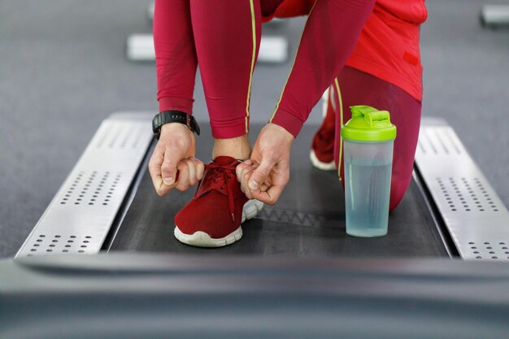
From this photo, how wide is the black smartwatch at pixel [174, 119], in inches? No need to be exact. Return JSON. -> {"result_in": 2}
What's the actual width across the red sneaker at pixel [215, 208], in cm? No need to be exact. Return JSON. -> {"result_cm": 9}
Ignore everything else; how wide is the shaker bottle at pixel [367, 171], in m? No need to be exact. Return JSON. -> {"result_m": 0.08}
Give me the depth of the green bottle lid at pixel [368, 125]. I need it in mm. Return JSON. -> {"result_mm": 1774}
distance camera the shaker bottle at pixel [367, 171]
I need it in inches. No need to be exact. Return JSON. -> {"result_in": 72}
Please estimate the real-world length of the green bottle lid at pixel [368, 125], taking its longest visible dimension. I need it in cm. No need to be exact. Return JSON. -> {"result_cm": 9}
